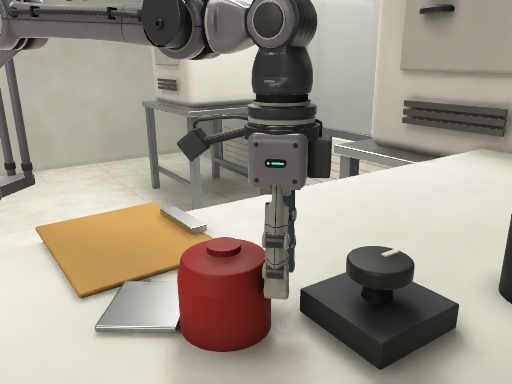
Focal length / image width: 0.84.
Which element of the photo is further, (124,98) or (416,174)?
(124,98)

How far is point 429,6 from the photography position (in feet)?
4.377

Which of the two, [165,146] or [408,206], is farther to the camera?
[165,146]

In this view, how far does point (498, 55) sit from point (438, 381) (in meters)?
1.153

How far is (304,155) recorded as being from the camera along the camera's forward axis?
37.1 centimetres

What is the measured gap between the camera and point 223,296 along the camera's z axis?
1.352 ft

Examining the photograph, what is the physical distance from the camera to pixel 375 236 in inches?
27.64

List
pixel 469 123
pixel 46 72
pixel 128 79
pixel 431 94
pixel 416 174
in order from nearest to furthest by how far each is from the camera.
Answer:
1. pixel 416 174
2. pixel 469 123
3. pixel 431 94
4. pixel 46 72
5. pixel 128 79

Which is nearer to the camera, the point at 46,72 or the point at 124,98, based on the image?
the point at 46,72

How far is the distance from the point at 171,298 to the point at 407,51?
1.312 metres

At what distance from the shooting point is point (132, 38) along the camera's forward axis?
436 millimetres

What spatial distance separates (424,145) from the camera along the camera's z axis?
1.521m

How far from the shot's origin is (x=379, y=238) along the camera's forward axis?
694mm

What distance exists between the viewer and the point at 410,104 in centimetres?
151.3

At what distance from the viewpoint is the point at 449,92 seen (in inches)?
55.42

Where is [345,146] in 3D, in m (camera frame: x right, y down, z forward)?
(0.365, -0.186, 1.761)

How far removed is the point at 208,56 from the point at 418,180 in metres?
0.734

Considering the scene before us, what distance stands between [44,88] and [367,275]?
4.748 metres

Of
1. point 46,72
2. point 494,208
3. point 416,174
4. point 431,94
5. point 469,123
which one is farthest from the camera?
point 46,72

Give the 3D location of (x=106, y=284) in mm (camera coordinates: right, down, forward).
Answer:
(-189, 117, 545)

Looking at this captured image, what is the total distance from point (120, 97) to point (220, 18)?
4821mm

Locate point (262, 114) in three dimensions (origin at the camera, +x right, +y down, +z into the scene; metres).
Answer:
(0.006, -0.067, 0.373)

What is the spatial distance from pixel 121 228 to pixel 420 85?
1186 mm
